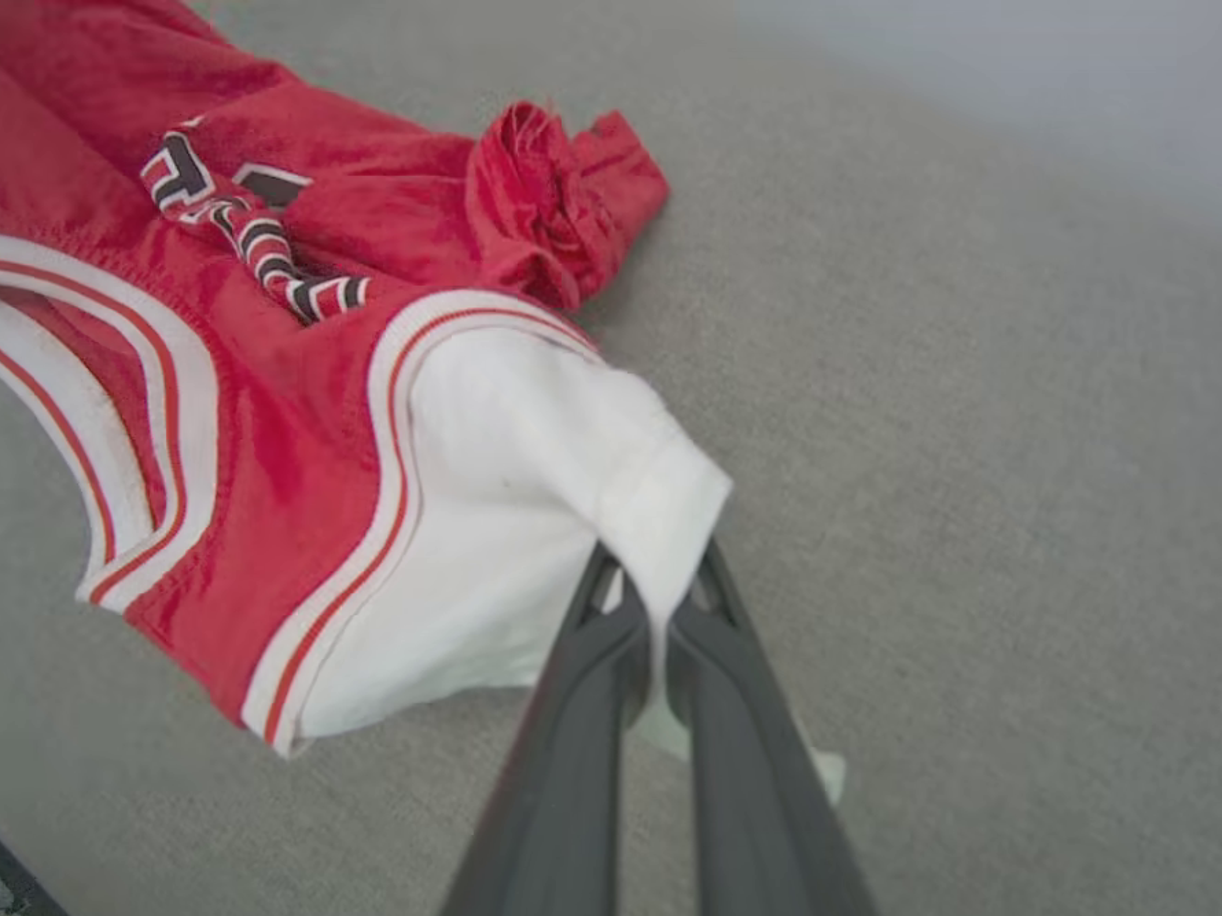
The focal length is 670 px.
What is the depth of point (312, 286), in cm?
20.8
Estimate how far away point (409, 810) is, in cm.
22.7
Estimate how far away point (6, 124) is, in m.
0.211
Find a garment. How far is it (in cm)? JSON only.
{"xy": [249, 272], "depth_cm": 22.0}
